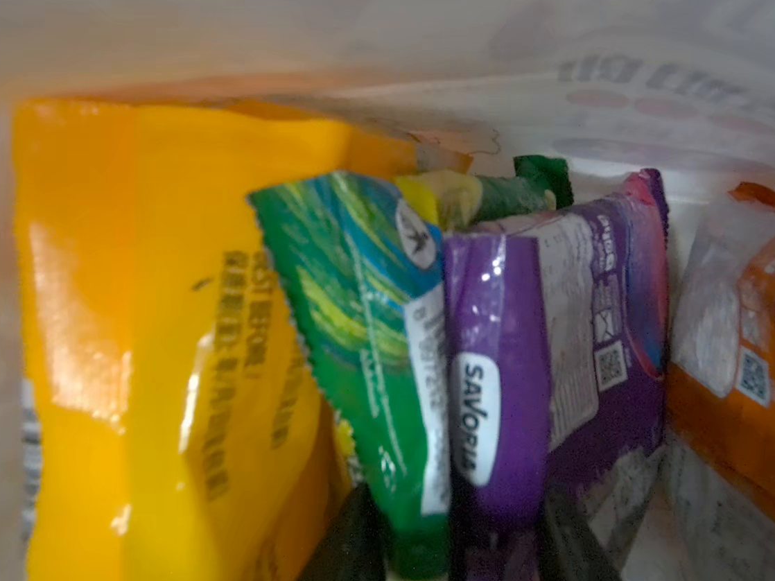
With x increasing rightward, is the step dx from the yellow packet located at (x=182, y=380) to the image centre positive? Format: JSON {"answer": "yes"}
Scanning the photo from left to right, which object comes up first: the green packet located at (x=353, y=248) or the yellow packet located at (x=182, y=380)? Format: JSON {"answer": "the yellow packet"}
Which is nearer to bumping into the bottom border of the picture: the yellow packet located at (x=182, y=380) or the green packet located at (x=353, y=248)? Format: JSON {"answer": "the yellow packet"}
